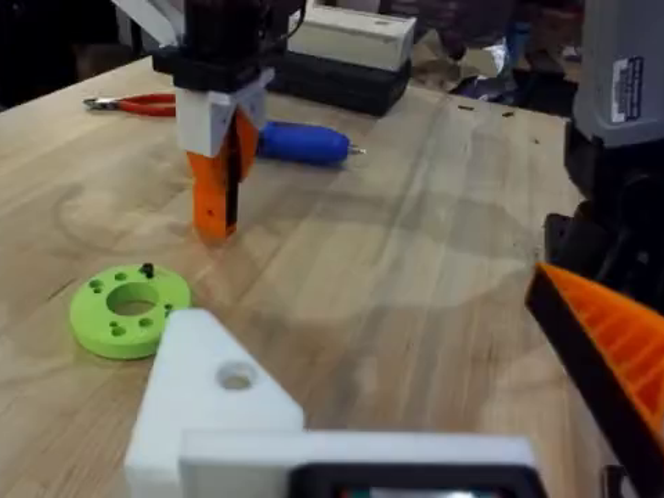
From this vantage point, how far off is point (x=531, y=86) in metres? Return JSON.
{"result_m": 1.525}
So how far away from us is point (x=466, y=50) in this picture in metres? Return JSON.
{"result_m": 1.234}
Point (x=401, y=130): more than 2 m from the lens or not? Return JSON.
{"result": false}
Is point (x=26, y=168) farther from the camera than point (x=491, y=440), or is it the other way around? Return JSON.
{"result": "point (x=26, y=168)"}
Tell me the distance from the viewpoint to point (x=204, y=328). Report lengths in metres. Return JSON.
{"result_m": 0.145}
